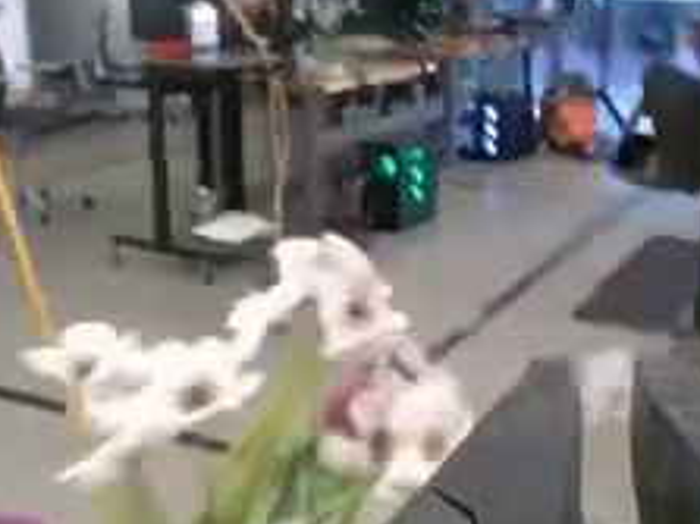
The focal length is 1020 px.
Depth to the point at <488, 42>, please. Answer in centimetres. 564.1
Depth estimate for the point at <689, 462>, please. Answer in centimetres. 7.9
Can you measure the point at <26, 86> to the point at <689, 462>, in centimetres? 587.0
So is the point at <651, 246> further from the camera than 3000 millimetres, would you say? Yes
